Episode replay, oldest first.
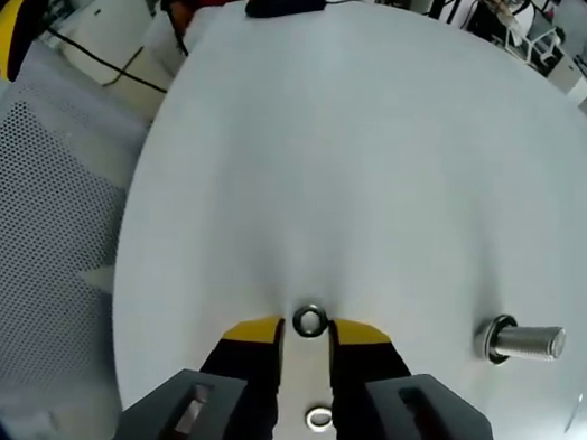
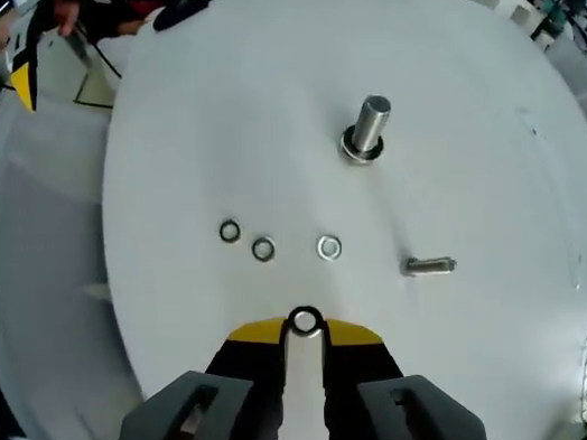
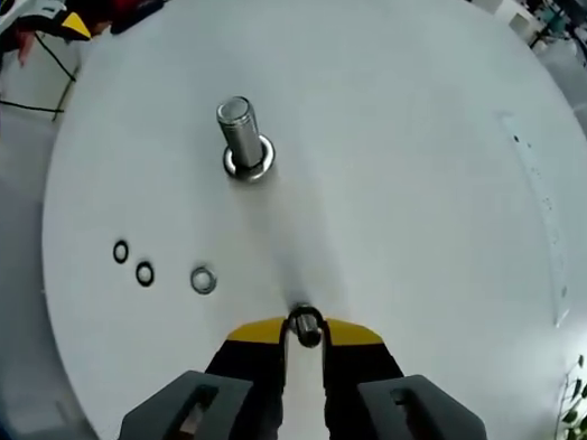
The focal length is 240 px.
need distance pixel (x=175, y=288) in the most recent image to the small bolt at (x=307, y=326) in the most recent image approx. 4 inches
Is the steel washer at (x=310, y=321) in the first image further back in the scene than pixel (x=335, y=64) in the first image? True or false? false
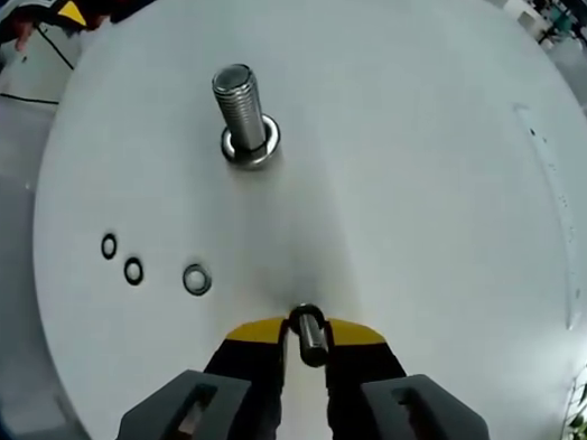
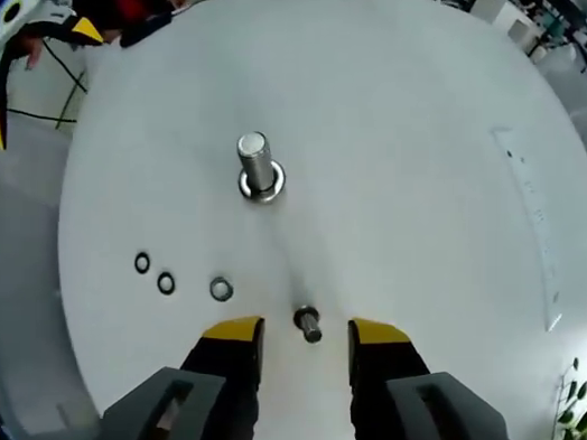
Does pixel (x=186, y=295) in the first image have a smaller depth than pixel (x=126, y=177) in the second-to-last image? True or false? true
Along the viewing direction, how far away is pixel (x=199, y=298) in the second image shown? approx. 7 inches
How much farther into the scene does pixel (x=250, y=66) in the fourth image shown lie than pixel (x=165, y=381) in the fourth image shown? approx. 2 inches
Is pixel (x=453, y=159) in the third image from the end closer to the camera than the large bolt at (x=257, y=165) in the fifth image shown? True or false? false
